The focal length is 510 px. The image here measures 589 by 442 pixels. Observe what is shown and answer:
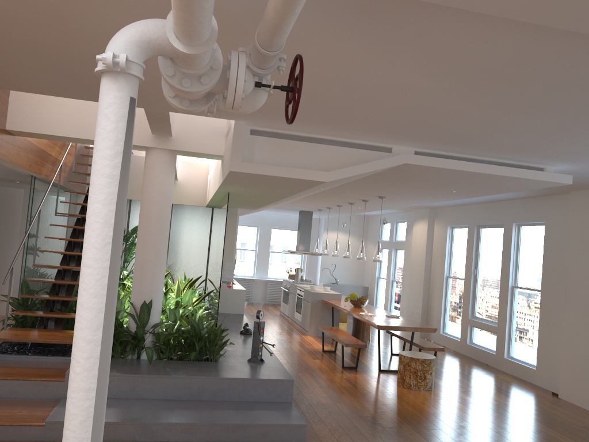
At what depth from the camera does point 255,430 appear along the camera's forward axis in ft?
14.1

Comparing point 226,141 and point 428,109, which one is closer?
point 428,109

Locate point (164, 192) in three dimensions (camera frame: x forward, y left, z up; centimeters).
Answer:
(541, 138, 30)

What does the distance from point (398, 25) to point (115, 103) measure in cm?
143

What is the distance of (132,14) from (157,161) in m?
3.03

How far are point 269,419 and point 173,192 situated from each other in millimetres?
5995

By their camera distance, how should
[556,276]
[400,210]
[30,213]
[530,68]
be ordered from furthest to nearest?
[400,210]
[556,276]
[30,213]
[530,68]

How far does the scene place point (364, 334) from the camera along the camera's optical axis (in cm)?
965

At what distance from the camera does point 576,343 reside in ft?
21.2

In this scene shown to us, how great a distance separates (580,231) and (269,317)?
22.9ft

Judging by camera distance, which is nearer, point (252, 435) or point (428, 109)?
point (428, 109)

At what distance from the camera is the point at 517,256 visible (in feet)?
26.5

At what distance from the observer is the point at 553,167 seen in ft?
17.2

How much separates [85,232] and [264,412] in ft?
11.8

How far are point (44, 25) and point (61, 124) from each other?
2715mm

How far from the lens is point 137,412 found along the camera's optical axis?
4.31m

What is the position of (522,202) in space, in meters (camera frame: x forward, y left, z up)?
(7.95, -3.55, 0.29)

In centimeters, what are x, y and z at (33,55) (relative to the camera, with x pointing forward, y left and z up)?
(318, 163, 103)

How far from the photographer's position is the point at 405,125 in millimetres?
4085

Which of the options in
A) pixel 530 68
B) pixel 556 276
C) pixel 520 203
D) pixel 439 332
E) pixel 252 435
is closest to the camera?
pixel 530 68

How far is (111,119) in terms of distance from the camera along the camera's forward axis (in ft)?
4.74

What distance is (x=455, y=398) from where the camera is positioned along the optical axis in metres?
6.18

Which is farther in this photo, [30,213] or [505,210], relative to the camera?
[505,210]
